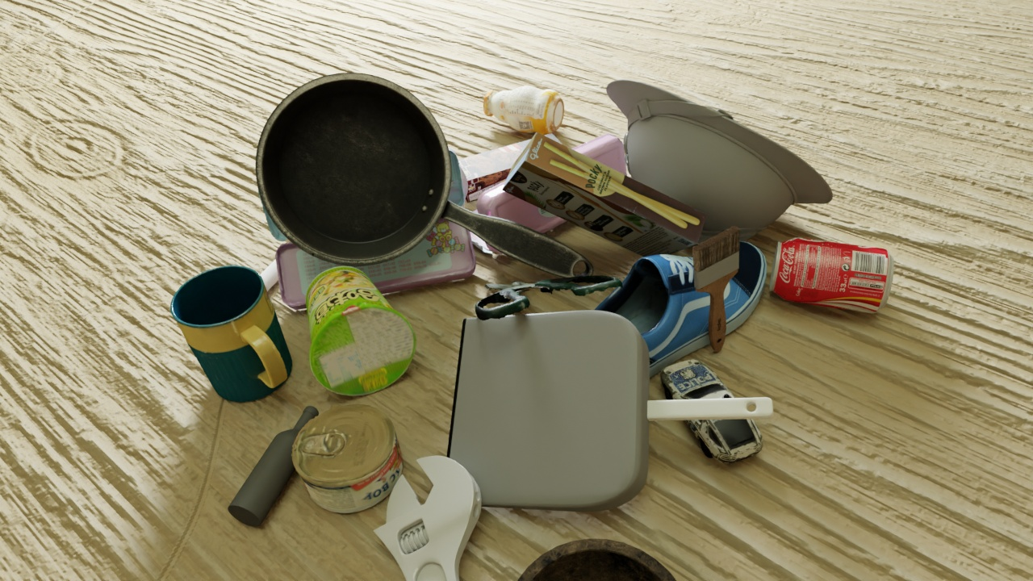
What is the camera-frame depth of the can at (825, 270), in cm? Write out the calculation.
Opposite edges: (774, 267), (892, 282)
Physical size across the line of sight ≈ 11.7 cm
Size in pixels = √((892 − 774)² + (282 − 267)²) = 119 px
Focal length ≈ 740 px
Distance = focal length × physical size ÷ size in pixels = 740 × 11.7 ÷ 119 = 72.8 cm
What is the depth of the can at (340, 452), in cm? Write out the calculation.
Opposite edges: (291, 459), (402, 459)
Physical size across the line of sight ≈ 9.3 cm
Size in pixels = 402 − 291 = 111 px
Distance = focal length × physical size ÷ size in pixels = 740 × 9.3 ÷ 111 = 62.0 cm
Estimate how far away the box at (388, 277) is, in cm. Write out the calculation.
Opposite edges: (261, 273), (470, 233)
Physical size across the line of sight ≈ 23.0 cm
Size in pixels = √((470 − 261)² + (273 − 233)²) = 213 px
Distance = focal length × physical size ÷ size in pixels = 740 × 23.0 ÷ 213 = 79.9 cm
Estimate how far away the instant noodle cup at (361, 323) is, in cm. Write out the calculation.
Opposite edges: (356, 267), (356, 396)
Physical size across the line of sight ≈ 12.4 cm
Size in pixels = 396 − 267 = 129 px
Distance = focal length × physical size ÷ size in pixels = 740 × 12.4 ÷ 129 = 71.1 cm
